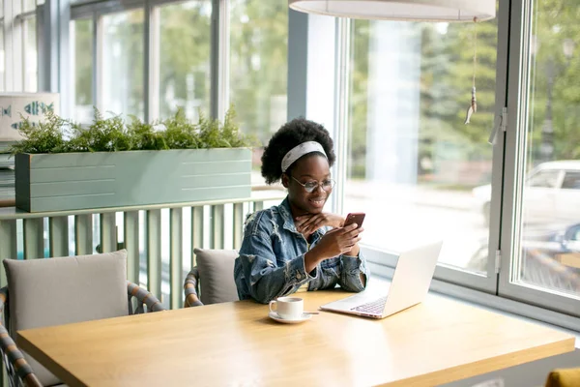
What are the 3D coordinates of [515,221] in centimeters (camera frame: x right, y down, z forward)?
(90, 11, 302)

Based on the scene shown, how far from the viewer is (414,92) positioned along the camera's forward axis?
3588mm

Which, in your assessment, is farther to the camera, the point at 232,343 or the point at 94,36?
the point at 94,36

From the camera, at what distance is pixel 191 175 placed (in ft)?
11.1

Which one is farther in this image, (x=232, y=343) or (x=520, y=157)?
(x=520, y=157)

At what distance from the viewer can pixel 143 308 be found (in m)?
2.77

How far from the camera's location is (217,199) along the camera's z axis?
3.46 metres

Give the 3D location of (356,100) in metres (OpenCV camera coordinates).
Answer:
(0.34, -0.49, 3.94)

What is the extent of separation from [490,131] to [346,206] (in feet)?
3.53

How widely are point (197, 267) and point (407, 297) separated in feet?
2.95

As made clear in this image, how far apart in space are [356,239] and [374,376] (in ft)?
2.13

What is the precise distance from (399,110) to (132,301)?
5.11 feet

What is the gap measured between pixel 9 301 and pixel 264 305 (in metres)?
0.87

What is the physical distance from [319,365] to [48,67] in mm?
5431

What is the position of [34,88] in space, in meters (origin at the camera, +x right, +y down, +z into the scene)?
(-2.39, -0.98, 7.05)

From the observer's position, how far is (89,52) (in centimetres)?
641

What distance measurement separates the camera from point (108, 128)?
316cm

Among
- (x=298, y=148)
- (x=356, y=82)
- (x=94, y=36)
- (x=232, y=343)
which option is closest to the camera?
(x=232, y=343)

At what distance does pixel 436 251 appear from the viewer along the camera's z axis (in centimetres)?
246

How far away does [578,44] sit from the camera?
9.11 ft

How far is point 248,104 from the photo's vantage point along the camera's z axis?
4590 mm

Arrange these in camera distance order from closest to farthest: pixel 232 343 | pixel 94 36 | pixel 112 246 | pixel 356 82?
pixel 232 343
pixel 112 246
pixel 356 82
pixel 94 36

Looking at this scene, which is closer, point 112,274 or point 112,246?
point 112,274
